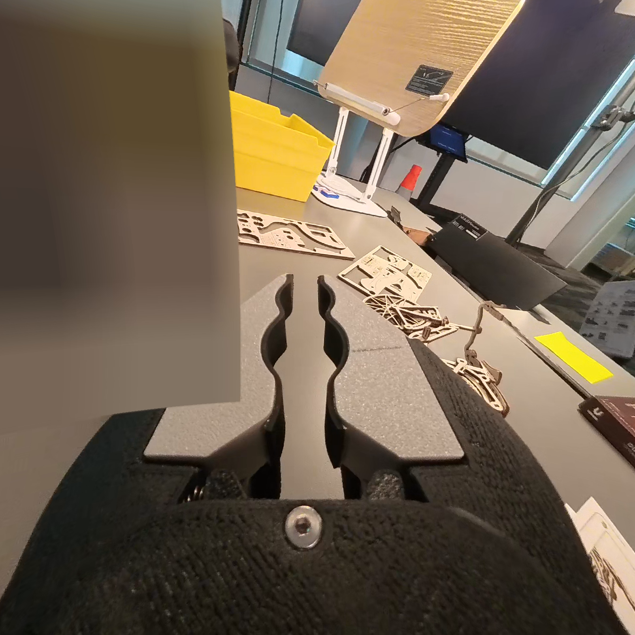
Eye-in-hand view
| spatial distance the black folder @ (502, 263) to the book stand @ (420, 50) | 1.2 ft |
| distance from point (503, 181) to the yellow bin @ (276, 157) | 13.7 ft |
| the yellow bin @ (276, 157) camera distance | 1.5 ft |
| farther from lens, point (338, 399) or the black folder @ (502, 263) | the black folder @ (502, 263) |
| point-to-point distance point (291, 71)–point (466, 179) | 7.2 ft |
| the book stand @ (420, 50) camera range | 1.7 ft |
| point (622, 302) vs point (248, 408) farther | point (622, 302) |
